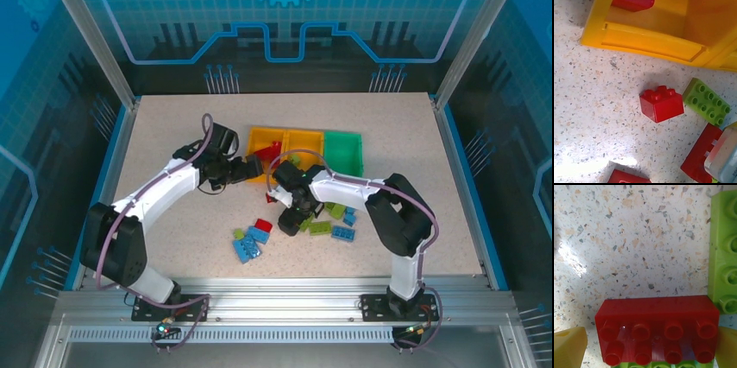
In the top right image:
The distance from the camera to the small red lego located at (661,104) is 8.0 inches.
For the small red lego located at (661,104), the width is 1.7 inches.
